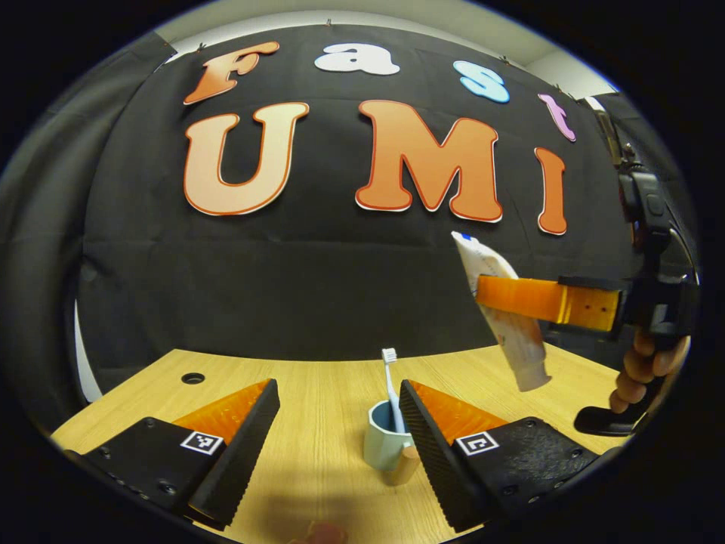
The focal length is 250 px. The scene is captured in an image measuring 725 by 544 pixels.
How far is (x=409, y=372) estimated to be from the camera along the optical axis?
53.2 centimetres

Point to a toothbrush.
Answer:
[391,385]

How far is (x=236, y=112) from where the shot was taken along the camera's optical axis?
0.418 meters

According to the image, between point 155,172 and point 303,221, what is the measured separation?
46.3 cm

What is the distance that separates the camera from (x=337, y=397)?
0.420 m

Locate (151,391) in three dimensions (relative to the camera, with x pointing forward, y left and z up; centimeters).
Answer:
(29.6, 43.5, -28.6)

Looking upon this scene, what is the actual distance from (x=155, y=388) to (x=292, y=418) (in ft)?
1.048

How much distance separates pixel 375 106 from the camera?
0.460m

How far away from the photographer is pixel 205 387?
379mm

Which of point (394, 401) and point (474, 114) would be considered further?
point (474, 114)

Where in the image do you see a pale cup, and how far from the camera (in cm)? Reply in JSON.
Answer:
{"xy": [384, 445], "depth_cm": 21.4}

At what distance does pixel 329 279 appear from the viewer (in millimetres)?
536

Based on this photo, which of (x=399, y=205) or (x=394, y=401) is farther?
(x=399, y=205)

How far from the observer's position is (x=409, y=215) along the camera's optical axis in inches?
20.80

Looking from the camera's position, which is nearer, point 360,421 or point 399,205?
point 360,421

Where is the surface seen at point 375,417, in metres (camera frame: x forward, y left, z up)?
(0.269, -0.023, -0.219)

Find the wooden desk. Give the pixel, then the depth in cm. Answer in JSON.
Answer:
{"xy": [318, 423], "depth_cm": 33.2}

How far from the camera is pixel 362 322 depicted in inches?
22.39

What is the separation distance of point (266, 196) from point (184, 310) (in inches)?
15.32

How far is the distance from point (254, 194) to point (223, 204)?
77 mm
